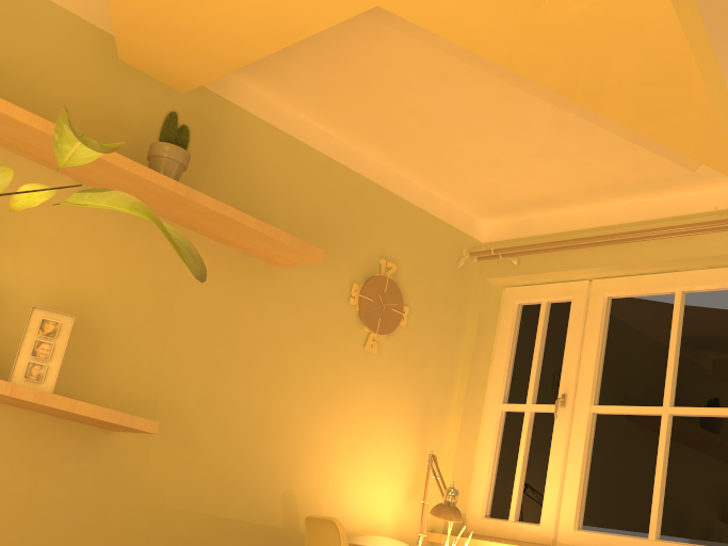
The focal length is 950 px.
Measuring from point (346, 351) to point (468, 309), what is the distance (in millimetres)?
832

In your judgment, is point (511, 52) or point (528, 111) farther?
point (528, 111)

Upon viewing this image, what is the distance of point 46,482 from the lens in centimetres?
319

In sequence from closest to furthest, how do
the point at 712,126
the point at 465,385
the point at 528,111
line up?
1. the point at 712,126
2. the point at 528,111
3. the point at 465,385

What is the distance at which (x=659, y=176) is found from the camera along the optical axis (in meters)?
3.90

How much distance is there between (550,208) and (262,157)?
142 centimetres

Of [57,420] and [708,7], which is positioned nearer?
[708,7]

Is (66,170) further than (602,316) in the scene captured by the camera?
No

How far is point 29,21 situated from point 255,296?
1293mm

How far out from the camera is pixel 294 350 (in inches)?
155

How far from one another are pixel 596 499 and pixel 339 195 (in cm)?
172

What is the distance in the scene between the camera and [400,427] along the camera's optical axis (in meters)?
4.31

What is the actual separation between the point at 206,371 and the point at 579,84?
1.76 m

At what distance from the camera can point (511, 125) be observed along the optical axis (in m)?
3.74

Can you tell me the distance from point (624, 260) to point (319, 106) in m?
1.49

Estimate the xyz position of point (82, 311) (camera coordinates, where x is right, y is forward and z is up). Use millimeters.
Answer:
(-973, 3331, -136)

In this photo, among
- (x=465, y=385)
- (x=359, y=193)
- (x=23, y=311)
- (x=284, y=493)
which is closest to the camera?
(x=23, y=311)

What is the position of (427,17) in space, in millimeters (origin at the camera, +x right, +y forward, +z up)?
(182, 2689, 724)

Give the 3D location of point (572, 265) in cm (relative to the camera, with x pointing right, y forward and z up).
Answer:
(97, 433, 4)

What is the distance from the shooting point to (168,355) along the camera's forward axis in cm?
354

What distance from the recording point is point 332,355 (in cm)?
407

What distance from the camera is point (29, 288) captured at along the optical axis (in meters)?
3.21

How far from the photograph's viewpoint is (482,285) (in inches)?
185
